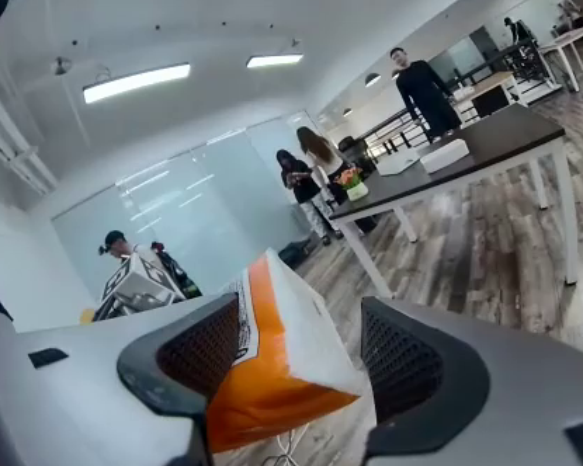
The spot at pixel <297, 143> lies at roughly 4.09 meters from the camera.
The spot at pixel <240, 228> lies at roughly 3.29 meters from the camera.
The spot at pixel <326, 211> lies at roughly 3.11 meters from the camera.
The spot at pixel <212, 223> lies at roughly 3.09 meters from the camera.
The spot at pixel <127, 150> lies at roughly 2.60 meters from the camera.
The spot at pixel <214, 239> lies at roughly 3.07 meters from the camera.
